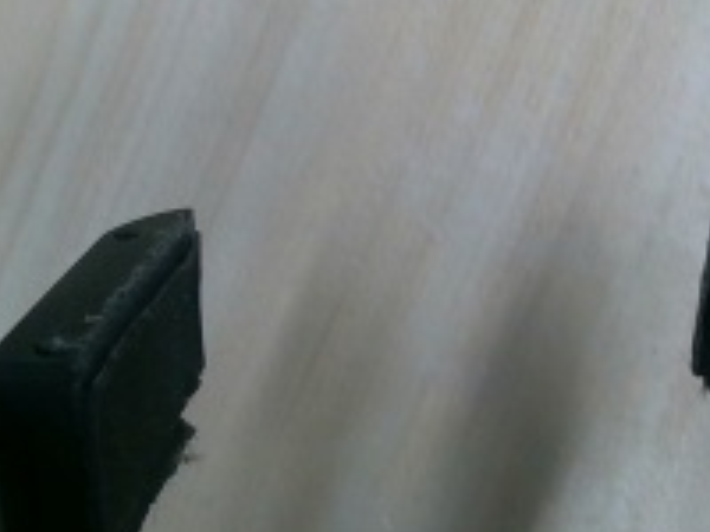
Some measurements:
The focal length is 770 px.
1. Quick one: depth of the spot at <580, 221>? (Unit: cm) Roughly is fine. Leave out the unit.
13
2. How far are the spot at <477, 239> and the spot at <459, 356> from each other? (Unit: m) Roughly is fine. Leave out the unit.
0.02
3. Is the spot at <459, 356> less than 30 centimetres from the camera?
yes
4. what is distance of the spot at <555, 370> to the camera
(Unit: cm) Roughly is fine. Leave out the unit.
13
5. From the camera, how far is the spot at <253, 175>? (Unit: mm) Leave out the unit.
135
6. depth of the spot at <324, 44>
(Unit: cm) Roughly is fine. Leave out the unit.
14
